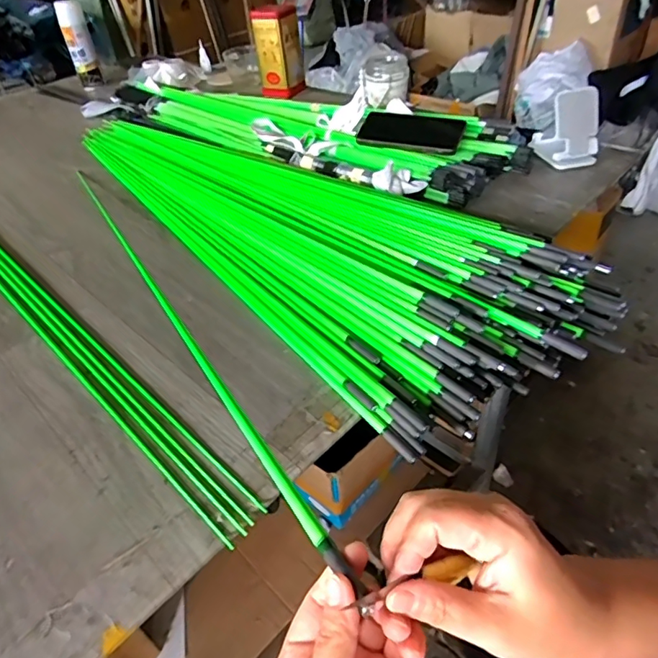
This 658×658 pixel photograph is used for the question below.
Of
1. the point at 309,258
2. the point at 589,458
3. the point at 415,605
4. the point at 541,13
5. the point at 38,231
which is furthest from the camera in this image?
the point at 541,13

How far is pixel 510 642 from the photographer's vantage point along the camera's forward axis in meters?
0.227

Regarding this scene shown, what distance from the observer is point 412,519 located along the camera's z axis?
0.250 m

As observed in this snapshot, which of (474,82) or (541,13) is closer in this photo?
(541,13)

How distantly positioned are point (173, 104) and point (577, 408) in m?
1.242

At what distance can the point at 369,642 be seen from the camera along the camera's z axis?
0.258 meters

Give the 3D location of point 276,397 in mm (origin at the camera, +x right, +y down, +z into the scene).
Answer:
(-50, 65, 467)

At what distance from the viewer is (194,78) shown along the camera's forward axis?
48.22 inches

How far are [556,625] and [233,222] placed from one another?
57.7cm

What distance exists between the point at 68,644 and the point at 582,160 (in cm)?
81.7

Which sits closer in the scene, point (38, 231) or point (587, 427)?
point (38, 231)

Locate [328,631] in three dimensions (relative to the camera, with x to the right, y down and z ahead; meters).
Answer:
(0.000, 0.139, 0.226)

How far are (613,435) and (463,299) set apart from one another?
3.343 ft

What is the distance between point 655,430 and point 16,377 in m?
1.377

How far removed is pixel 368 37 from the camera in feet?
7.212

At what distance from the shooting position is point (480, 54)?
2028 mm

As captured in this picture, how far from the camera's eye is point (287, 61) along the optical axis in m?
1.087

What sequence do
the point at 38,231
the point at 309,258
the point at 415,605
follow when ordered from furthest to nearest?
the point at 38,231 > the point at 309,258 > the point at 415,605

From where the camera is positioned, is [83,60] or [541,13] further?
[541,13]

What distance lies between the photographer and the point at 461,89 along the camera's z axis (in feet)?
6.788

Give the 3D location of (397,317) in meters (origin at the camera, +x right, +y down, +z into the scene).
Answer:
(0.066, -0.011, 0.477)

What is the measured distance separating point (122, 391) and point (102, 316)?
0.454ft

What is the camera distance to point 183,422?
45.1 centimetres
